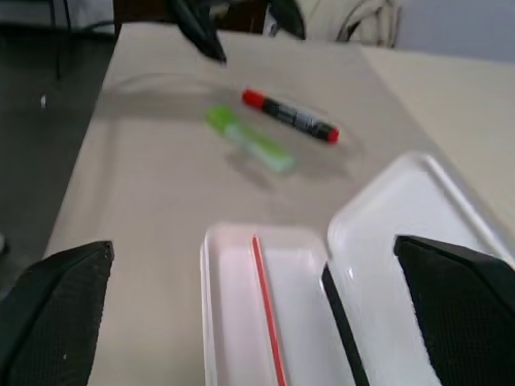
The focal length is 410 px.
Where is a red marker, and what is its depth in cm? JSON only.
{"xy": [281, 112], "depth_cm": 46.7}
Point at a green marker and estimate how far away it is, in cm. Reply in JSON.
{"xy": [221, 117], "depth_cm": 43.7}
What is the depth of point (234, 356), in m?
0.244
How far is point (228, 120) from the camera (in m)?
0.431
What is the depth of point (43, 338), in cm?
6.3
